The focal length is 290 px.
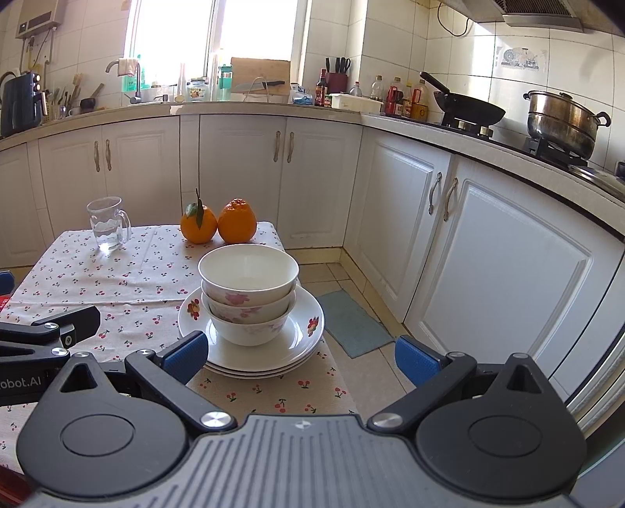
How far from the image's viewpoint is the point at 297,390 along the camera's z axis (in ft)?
1.021

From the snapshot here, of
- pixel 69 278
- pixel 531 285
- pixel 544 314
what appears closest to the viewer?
pixel 69 278

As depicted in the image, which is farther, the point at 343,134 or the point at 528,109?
the point at 343,134

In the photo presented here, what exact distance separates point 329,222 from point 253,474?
1.489m

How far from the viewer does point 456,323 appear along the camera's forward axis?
809 millimetres

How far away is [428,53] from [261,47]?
1.016m

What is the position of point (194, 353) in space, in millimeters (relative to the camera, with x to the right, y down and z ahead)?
(-46, 37, 115)

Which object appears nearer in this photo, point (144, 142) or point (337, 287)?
point (144, 142)

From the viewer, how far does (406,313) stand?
1065 millimetres

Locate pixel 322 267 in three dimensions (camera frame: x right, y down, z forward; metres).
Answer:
(0.107, -0.006, 1.583)

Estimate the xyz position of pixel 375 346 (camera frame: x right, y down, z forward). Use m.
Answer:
(0.291, 0.316, 1.117)

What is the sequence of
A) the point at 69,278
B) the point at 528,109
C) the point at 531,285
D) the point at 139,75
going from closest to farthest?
the point at 69,278, the point at 531,285, the point at 528,109, the point at 139,75

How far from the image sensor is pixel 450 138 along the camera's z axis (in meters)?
0.698

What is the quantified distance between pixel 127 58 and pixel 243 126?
0.806 m

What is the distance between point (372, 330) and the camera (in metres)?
1.196

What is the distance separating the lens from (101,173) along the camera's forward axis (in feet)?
3.379

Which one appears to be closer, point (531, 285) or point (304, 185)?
point (531, 285)

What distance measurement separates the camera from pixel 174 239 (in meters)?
0.580

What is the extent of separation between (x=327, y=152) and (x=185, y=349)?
131.8cm

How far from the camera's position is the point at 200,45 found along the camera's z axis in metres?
1.278

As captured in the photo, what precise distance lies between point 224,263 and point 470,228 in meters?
0.708

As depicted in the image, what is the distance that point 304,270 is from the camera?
1.532 metres

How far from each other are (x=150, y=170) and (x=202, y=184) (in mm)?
254
